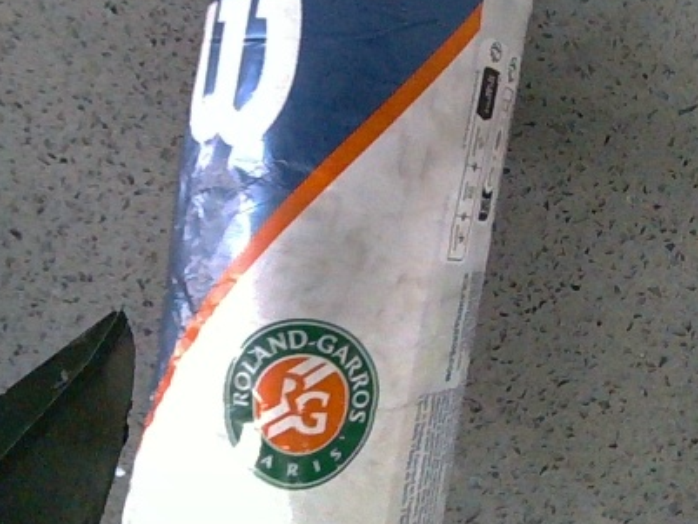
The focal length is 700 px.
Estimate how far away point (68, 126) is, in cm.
20.2
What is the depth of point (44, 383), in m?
0.082
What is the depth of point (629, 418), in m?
0.189
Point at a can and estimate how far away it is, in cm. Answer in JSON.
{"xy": [369, 16], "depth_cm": 12.4}
